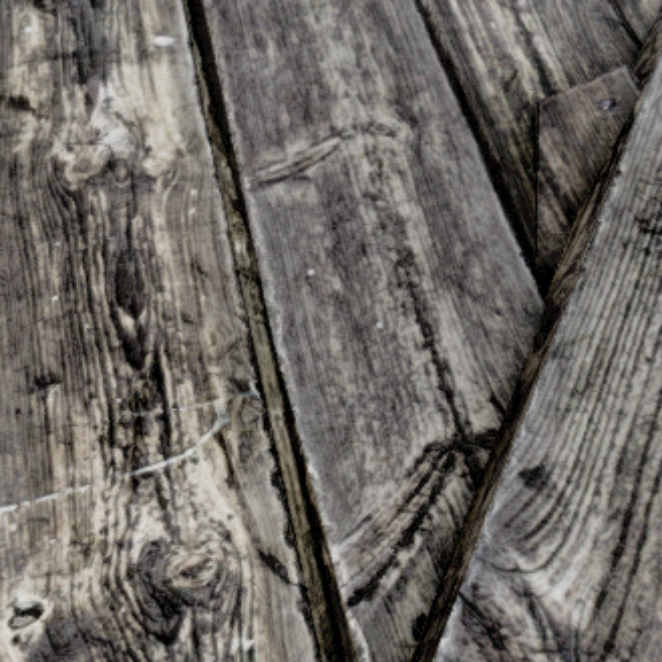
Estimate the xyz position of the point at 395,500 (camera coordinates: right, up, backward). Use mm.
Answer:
(111, -287, -1110)

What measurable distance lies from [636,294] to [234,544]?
0.86 meters

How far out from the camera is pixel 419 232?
1.36 m

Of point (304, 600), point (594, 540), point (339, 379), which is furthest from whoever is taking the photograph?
point (339, 379)

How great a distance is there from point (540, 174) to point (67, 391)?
1108mm

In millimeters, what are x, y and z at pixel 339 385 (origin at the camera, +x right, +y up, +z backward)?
(16, -99, -1194)

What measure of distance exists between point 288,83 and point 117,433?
90 centimetres

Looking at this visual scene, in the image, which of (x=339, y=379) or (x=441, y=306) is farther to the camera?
(x=441, y=306)

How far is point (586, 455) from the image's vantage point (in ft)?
3.43

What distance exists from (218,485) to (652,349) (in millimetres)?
818

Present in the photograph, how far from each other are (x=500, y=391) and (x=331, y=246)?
445 mm

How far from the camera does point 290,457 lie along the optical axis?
1237 millimetres

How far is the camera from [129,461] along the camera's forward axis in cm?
118

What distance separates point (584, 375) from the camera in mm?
1110

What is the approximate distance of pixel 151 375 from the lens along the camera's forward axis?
124 cm

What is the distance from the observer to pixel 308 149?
1.44 m

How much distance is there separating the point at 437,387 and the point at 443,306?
18cm

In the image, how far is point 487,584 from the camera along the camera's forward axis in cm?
94

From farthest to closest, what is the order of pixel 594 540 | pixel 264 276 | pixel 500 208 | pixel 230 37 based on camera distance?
pixel 230 37
pixel 500 208
pixel 264 276
pixel 594 540

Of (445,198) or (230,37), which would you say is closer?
(445,198)

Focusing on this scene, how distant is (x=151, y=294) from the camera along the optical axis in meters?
1.31

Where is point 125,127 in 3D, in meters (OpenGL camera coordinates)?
(-0.47, 0.47, -1.47)
